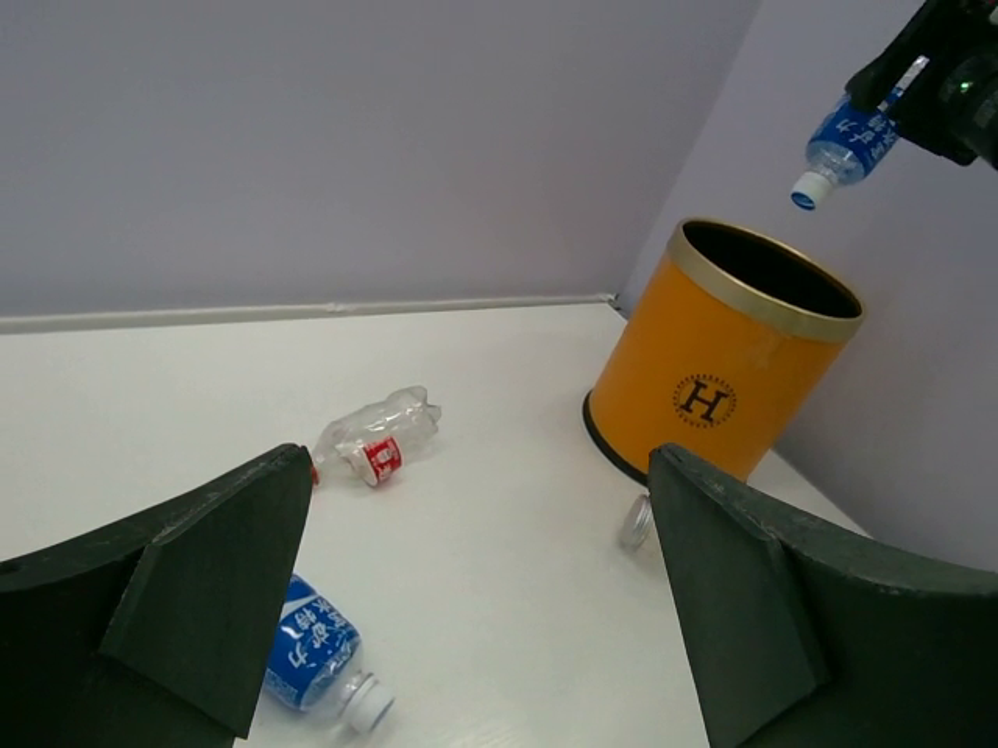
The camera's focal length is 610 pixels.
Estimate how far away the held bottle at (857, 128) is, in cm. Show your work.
Real span ≈ 5.3 cm
Endpoints: (835, 111), (886, 151)
Span in the image = √((886 - 835)² + (151 - 111)²) = 65 px
Distance = focal length · real span / span in the image = 610 · 5.3 / 65 = 49.7 cm
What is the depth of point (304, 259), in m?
0.758
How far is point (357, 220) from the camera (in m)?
0.761
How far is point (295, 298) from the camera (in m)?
0.789
